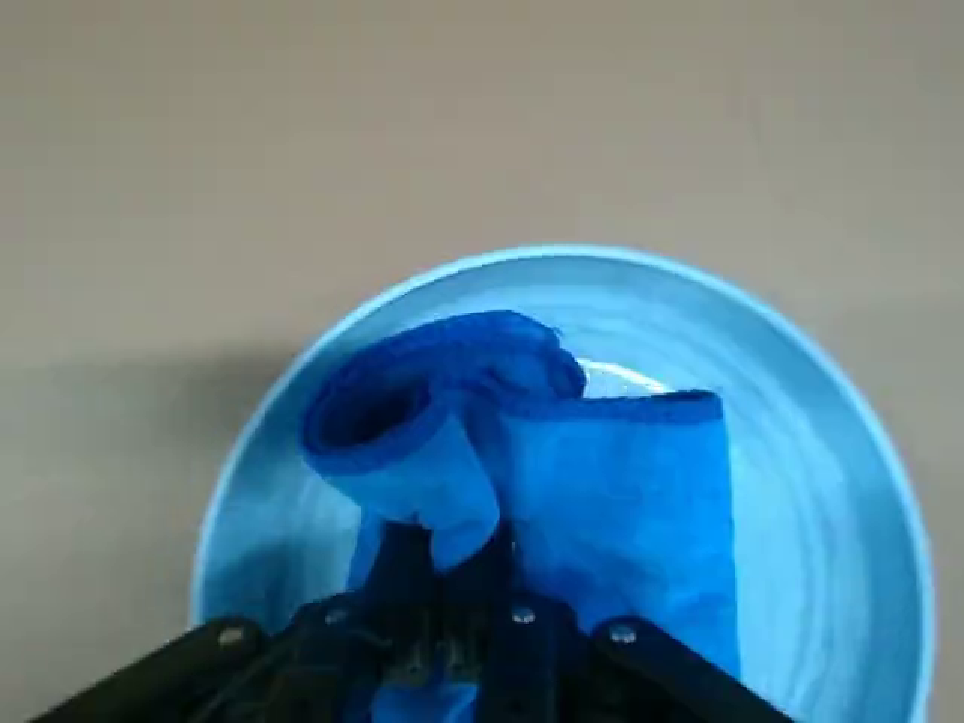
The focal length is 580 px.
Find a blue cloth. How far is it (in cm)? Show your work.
Pixel: (457, 425)
Opposite edges: (306, 418), (731, 519)
Apparent span = sqrt((731 - 306)^2 + (519 - 418)^2) = 437 px
Actual span: about 10.2 cm
Distance from the camera = focal length * actual span / apparent span = 580 * 10.2 / 437 = 13.5 cm
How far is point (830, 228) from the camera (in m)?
0.186
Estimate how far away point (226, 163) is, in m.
0.181
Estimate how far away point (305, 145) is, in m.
0.182
